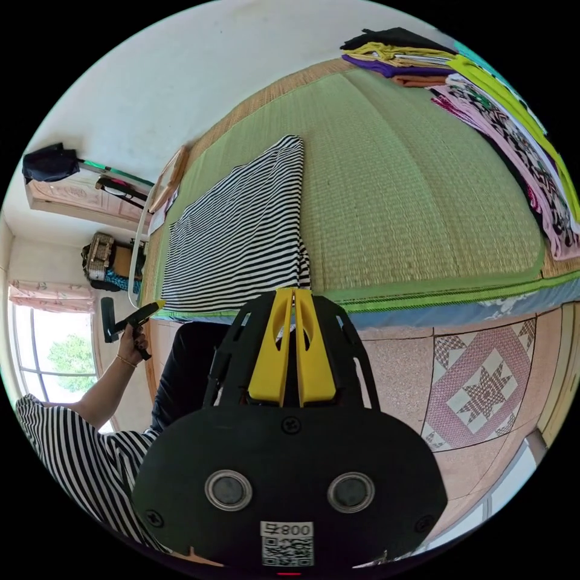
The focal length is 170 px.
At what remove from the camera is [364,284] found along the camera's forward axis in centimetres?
23.1

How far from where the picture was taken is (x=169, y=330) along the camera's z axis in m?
2.05

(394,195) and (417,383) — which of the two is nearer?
(394,195)

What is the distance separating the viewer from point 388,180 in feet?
0.72

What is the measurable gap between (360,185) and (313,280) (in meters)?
0.19

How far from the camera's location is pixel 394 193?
215 mm

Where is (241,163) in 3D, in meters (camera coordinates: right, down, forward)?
(-0.169, -0.432, 0.445)

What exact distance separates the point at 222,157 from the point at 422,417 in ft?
4.96

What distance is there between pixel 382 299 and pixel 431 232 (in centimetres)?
12.4

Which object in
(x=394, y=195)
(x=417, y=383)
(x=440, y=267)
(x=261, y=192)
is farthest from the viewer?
(x=417, y=383)

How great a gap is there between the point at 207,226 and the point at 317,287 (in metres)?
0.43

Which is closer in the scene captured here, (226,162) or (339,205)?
(339,205)

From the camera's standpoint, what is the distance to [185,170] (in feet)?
2.48

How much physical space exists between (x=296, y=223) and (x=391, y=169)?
0.20 meters

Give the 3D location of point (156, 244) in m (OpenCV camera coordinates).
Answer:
(-0.872, -0.321, 0.846)

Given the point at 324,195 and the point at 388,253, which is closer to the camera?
the point at 388,253

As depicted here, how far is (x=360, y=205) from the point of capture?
0.802 ft

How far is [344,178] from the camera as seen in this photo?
26.3 cm

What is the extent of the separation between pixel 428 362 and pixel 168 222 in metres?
1.54

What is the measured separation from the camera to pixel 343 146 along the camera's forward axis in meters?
0.27

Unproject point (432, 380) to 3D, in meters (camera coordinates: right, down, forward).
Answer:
(0.675, 0.411, 0.588)

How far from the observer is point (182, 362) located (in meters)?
0.49

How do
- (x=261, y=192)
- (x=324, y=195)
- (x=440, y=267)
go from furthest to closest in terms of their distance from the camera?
(x=261, y=192), (x=324, y=195), (x=440, y=267)
